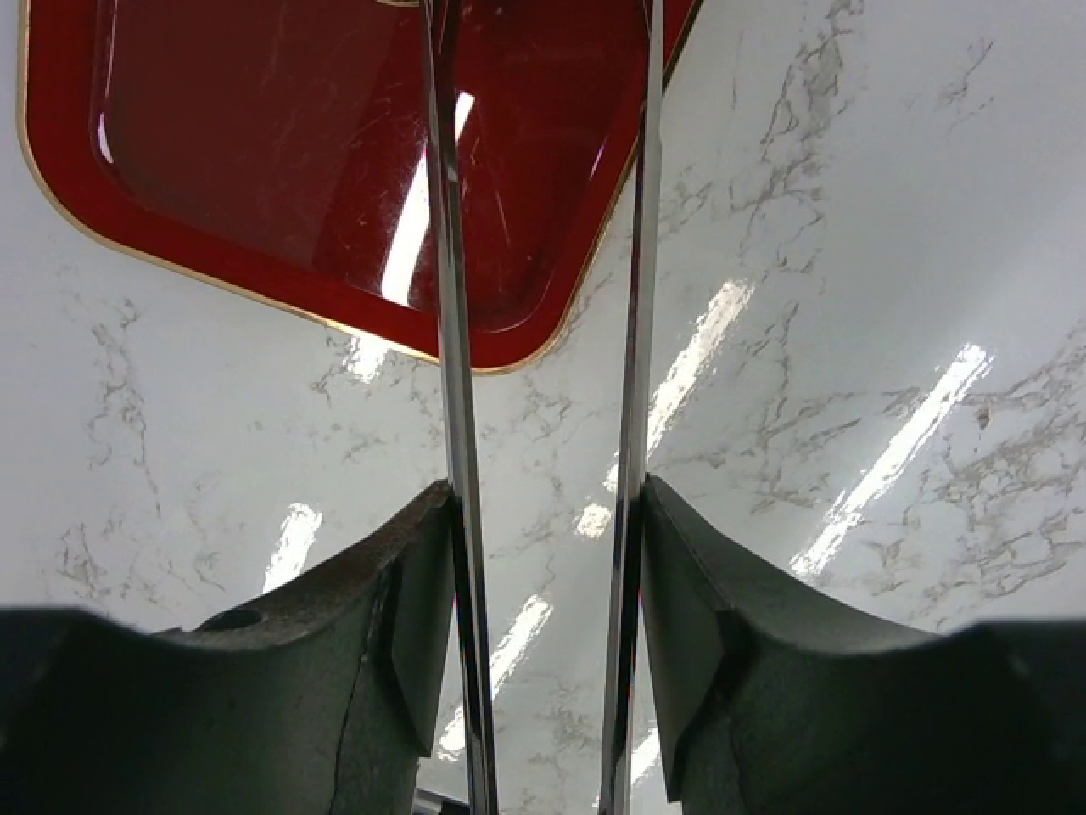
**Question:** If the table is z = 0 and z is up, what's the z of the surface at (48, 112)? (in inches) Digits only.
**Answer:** 0.6

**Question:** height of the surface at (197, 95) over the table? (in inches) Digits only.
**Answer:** 0.0

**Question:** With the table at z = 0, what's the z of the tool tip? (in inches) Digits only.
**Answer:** 3.7

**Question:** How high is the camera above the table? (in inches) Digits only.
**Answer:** 8.7

